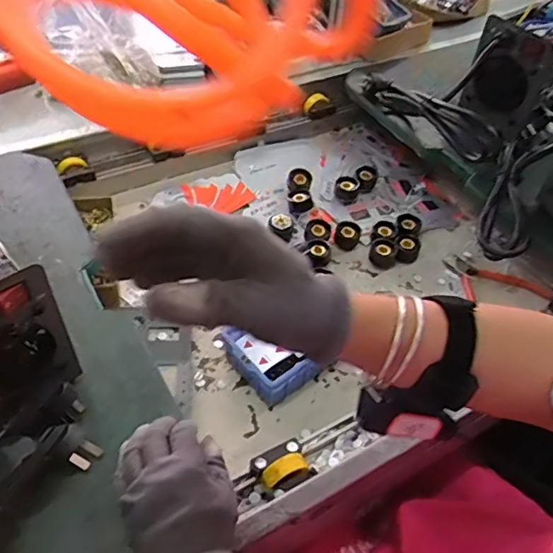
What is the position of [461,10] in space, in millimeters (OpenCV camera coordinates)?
(411, -590, 1234)

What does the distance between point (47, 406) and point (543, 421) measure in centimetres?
40.8

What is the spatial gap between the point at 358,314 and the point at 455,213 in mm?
642

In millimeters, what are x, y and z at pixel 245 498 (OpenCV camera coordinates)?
(-31, 215, 539)

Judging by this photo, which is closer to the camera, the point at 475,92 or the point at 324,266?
the point at 324,266

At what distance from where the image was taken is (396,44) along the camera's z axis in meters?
1.13

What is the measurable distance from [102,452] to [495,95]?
77.8 centimetres

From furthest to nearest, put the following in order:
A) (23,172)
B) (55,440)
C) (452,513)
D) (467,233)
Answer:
(467,233)
(23,172)
(452,513)
(55,440)

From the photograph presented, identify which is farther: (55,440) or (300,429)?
(300,429)

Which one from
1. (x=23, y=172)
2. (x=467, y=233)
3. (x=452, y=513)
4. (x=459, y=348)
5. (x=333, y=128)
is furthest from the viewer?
(x=333, y=128)

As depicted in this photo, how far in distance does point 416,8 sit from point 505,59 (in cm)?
43.6

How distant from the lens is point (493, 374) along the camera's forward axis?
364 mm

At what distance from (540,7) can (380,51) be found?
0.31 metres

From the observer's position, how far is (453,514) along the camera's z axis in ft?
1.98

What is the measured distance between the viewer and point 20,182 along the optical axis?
75.5cm

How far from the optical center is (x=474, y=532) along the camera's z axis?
596 mm

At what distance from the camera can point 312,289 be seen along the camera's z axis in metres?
0.31

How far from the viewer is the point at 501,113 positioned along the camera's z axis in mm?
926

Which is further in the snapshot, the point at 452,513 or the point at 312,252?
the point at 312,252

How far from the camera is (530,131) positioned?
2.931ft

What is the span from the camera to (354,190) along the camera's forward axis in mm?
897

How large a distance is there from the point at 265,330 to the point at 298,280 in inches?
1.30

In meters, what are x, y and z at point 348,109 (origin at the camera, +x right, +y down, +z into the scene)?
(0.131, -0.303, 1.012)
